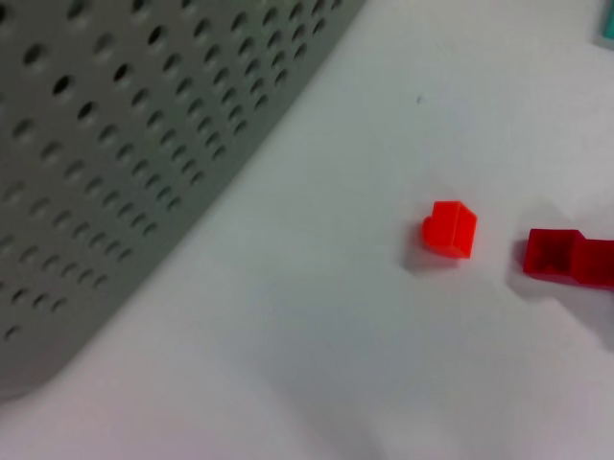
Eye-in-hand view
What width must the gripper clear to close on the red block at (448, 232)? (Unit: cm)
1.7 centimeters
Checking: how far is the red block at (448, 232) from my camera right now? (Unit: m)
0.192 meters
